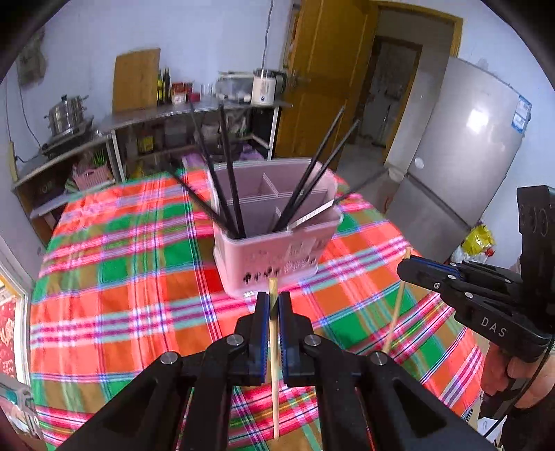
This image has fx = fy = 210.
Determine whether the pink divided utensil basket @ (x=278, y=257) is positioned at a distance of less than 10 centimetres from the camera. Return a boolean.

False

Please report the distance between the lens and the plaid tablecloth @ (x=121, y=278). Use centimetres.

25.6 centimetres or so.

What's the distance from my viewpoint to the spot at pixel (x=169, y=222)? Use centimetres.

33.9 centimetres from the camera.

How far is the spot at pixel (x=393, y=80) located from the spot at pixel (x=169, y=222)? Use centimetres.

Estimated: 406.0 centimetres.

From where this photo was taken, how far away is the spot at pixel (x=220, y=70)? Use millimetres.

Estimated at 1148 millimetres.

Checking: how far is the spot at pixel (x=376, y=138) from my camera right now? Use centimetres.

The spot at pixel (x=376, y=138) sits about 329.7 centimetres away.

